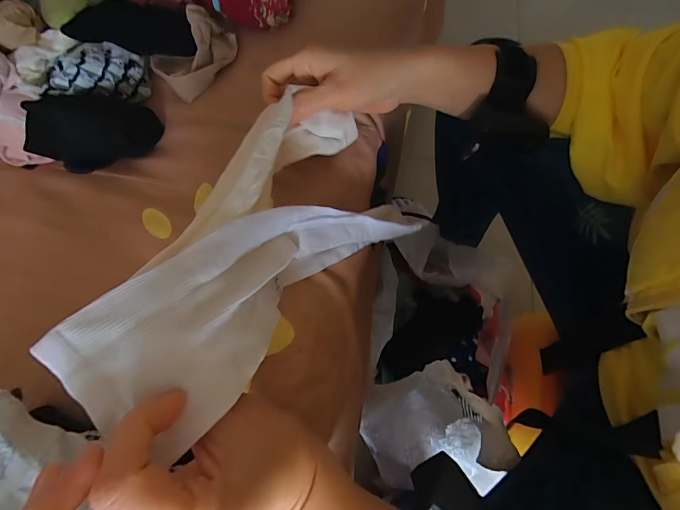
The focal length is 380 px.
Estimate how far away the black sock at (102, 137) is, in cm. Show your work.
Opposite edges: (24, 135), (164, 129)
True size ~ 12.9 cm
Size in the image = sqrt((164 - 24)**2 + (135 - 129)**2) = 140 px
Depth = focal length * true size / size in the image = 380 * 12.9 / 140 = 35.0 cm
